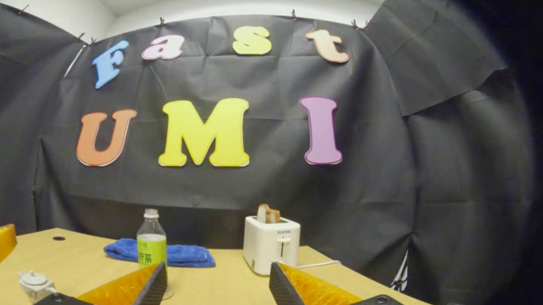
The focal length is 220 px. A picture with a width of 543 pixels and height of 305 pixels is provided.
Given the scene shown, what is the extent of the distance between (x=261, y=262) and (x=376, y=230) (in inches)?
20.15

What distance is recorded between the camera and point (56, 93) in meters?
0.728

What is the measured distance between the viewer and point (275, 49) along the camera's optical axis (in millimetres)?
983

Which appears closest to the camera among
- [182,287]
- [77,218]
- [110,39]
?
[182,287]

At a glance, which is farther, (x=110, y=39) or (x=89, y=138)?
(x=110, y=39)

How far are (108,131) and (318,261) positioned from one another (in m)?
1.035

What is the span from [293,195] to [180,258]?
0.455 metres

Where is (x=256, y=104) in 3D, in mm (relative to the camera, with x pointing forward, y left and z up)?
(847, 55, 227)

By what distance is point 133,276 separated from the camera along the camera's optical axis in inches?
3.49

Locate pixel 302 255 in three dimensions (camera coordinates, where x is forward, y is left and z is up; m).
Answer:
(0.634, -0.124, -0.390)

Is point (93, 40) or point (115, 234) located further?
point (93, 40)

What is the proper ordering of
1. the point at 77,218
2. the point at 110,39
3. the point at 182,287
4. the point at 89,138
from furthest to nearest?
the point at 110,39, the point at 89,138, the point at 77,218, the point at 182,287

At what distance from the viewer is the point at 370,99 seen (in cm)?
86.9

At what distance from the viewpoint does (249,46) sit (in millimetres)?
980

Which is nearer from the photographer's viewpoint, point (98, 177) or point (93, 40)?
point (98, 177)

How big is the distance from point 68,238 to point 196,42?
125.8 centimetres

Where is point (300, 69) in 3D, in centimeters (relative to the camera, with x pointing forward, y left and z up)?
(93.1, -15.6, 44.8)

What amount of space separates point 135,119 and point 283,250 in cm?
82.9

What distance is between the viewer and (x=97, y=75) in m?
0.828

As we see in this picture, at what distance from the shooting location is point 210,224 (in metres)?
0.687

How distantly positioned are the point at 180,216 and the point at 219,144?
0.339m

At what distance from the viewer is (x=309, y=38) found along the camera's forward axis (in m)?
1.025

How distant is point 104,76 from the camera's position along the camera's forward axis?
840 mm
